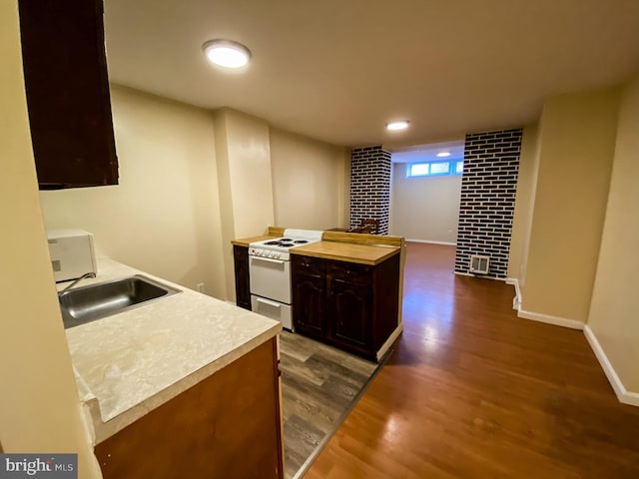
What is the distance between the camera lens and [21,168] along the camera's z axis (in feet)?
1.16

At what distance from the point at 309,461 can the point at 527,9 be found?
8.69ft

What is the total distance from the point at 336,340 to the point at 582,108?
3.15 m

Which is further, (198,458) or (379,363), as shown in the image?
(379,363)

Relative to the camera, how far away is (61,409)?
1.37ft

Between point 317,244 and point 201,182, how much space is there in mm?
1467

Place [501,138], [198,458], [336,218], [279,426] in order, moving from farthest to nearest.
[336,218] → [501,138] → [279,426] → [198,458]

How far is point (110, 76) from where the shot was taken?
2.06 m

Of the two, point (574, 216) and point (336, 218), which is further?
point (336, 218)

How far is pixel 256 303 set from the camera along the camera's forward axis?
2.83m

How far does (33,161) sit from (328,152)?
15.7 ft

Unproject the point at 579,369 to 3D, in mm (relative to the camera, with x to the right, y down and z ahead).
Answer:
(2090, 1047, 2070)

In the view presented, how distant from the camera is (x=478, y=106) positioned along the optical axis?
9.09 feet

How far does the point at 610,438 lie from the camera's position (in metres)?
1.50

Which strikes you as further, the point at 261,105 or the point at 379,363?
the point at 261,105

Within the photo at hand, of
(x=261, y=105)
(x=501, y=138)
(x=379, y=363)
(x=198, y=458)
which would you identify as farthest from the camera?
(x=501, y=138)

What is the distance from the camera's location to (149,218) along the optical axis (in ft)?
8.09

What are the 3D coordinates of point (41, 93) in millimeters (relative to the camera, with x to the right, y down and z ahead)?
(-557, -293, 516)

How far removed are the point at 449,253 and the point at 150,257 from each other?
233 inches

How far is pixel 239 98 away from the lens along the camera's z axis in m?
2.50

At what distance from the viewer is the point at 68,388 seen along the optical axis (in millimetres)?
430

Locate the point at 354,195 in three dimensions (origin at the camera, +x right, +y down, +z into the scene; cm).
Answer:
(73, -91, 529)

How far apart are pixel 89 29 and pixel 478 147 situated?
4.68 m
